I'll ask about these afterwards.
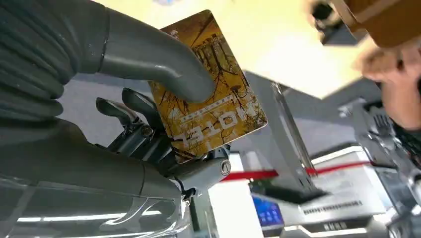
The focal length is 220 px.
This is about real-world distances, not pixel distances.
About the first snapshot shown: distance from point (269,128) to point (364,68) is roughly 101.4 centimeters
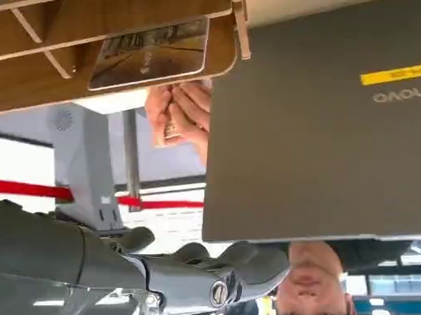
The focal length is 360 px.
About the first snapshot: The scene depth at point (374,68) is 42.0 centimeters.
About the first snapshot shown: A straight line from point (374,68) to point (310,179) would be 112.5 centimeters long.
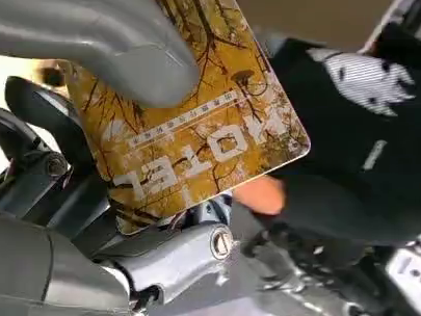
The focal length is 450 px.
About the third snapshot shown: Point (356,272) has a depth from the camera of 212.0 centimeters.
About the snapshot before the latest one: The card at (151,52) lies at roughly 16.5 centimeters from the camera.
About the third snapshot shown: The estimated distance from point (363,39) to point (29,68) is 28.8 centimeters.
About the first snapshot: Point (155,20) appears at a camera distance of 22.7 centimeters.
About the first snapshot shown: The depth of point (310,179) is 138.1 centimeters.
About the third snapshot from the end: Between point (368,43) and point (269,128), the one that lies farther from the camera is point (269,128).
